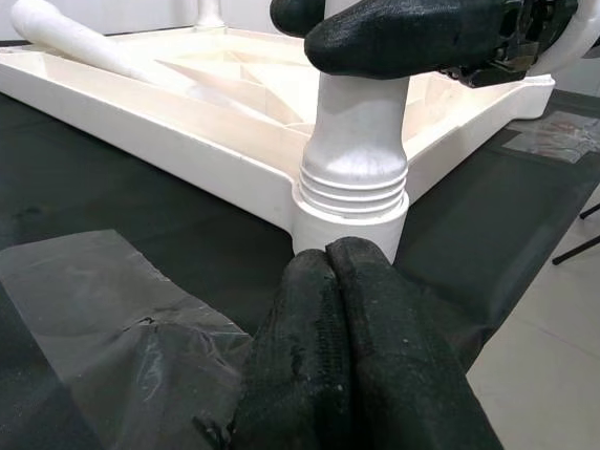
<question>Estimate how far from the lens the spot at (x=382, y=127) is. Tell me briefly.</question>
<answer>It's roughly 16.3 centimetres from the lens.</answer>
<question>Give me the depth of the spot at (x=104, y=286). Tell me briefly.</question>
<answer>Somewhere near 19.5 centimetres.</answer>
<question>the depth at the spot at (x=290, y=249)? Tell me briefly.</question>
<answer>The camera is 22.2 centimetres from the spot at (x=290, y=249).</answer>
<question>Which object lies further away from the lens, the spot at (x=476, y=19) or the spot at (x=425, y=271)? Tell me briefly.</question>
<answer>I'd go with the spot at (x=425, y=271).</answer>
